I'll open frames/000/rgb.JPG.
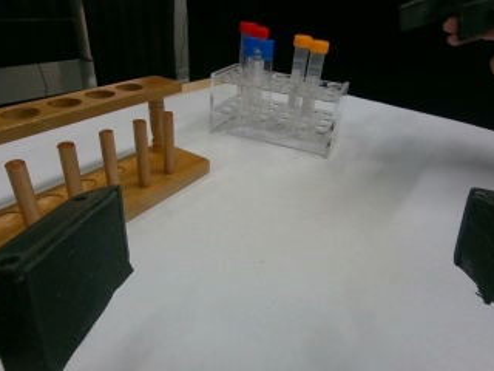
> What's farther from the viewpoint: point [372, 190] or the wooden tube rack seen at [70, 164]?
point [372, 190]
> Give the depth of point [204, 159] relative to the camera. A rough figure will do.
It's roughly 34 cm from the lens.
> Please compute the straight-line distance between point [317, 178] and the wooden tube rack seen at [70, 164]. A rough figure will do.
Just about 23 cm.
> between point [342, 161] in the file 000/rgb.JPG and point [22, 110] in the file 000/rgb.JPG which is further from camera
Point [342, 161] in the file 000/rgb.JPG is the farther one.
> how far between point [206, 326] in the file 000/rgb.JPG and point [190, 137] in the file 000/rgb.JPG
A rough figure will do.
~27 cm
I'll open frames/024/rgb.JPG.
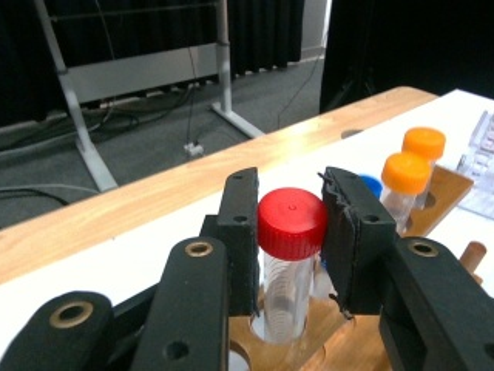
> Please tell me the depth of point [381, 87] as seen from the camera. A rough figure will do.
It's 144 cm away.
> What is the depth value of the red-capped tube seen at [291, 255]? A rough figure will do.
I'd estimate 9 cm.
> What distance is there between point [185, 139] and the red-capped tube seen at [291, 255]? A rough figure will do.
It comes to 166 cm.
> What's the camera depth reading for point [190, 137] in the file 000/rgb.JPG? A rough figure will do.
That's 42 cm.
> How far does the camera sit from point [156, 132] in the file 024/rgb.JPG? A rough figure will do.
177 cm from the camera.
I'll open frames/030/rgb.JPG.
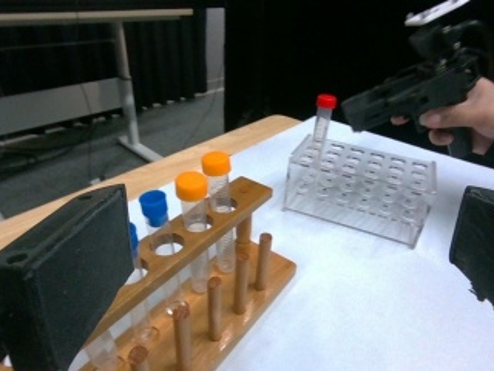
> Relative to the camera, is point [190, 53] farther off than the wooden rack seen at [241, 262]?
Yes
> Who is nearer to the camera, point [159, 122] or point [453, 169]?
Closer: point [453, 169]
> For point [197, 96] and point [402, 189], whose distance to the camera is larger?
Point [197, 96] is more distant.
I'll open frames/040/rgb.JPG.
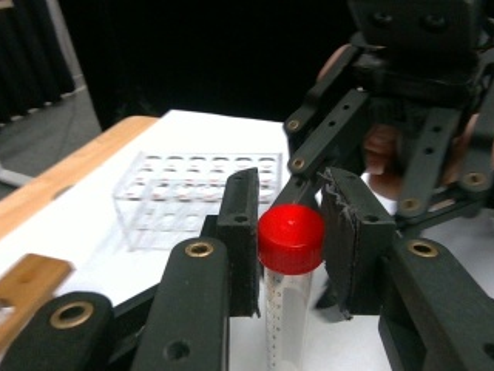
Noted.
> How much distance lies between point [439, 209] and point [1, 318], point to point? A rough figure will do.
Around 23 cm.
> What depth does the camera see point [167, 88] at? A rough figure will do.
I'd say 139 cm.
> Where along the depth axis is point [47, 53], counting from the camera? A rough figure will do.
About 220 cm from the camera.
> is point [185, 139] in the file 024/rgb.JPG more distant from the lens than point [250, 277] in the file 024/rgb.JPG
Yes
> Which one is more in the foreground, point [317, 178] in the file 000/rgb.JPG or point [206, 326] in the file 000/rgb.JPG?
It looks like point [206, 326] in the file 000/rgb.JPG is nearer.
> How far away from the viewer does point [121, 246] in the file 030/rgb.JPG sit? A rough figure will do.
9 cm.
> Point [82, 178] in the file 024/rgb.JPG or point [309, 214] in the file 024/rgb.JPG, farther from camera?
Looks like point [82, 178] in the file 024/rgb.JPG.
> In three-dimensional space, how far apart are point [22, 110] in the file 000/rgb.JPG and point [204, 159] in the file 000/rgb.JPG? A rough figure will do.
I get 15 cm.
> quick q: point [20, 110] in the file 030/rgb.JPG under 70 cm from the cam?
No
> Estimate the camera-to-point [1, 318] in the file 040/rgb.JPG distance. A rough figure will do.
The depth is 19 cm.
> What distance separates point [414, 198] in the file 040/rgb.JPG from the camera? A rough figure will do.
Estimated at 12 cm.
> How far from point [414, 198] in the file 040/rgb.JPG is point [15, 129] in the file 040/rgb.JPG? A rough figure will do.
roughly 246 cm
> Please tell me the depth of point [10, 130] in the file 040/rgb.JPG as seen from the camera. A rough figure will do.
It's roughly 204 cm from the lens.
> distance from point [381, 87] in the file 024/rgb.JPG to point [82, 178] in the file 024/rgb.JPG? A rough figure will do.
They're about 135 cm apart.
